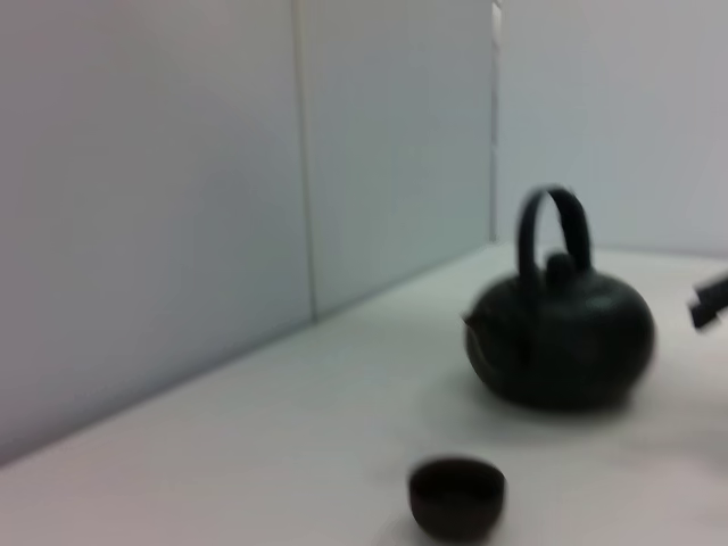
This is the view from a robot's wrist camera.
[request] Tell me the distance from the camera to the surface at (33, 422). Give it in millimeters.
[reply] 492 mm
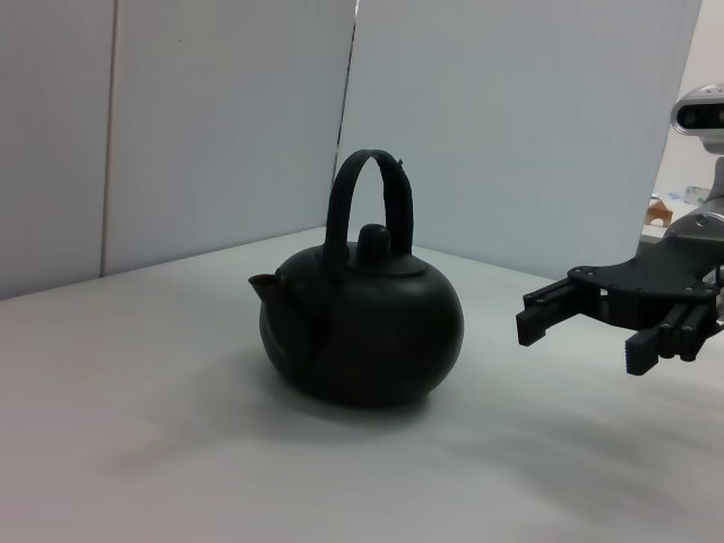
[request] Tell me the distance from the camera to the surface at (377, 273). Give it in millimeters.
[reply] 420 mm
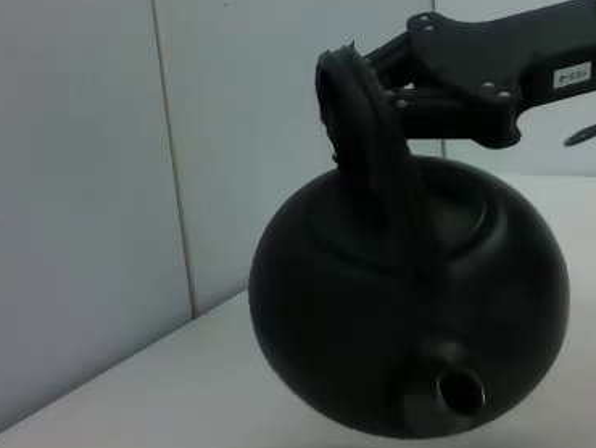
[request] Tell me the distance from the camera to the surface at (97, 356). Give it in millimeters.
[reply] 609 mm
